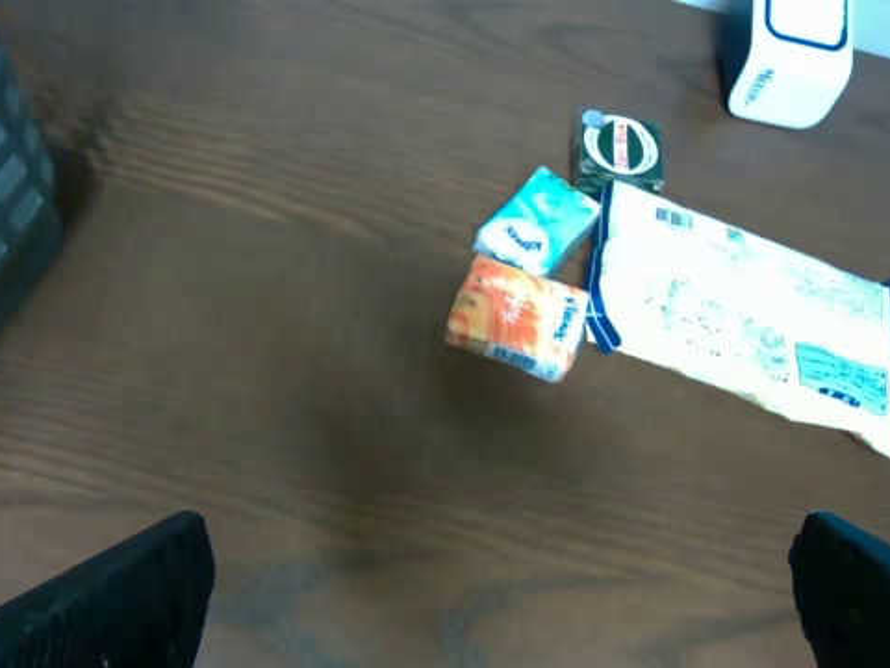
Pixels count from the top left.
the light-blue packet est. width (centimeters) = 5.0
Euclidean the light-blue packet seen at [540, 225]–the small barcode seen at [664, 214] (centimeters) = 8.1
